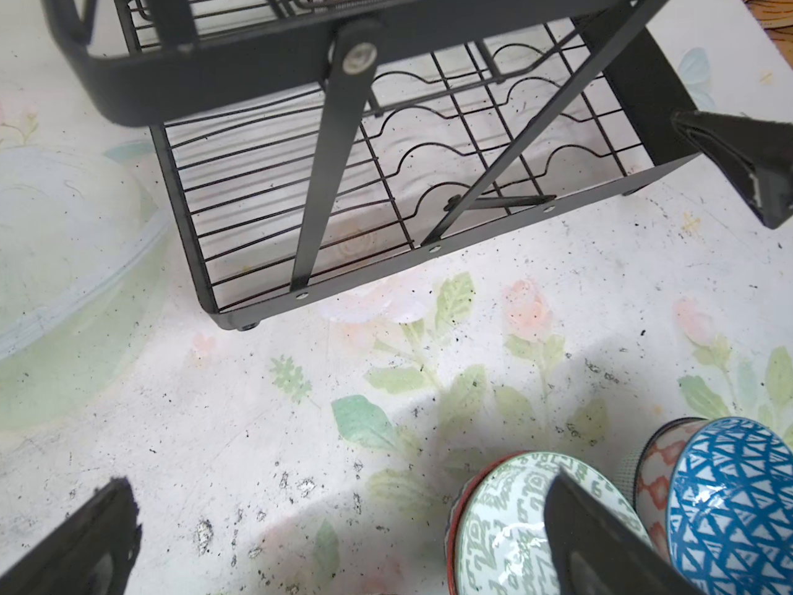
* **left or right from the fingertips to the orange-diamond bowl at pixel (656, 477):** right
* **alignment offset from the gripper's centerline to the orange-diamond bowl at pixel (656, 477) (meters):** right: 0.191, down: 0.131
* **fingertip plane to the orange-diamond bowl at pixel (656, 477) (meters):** 0.107
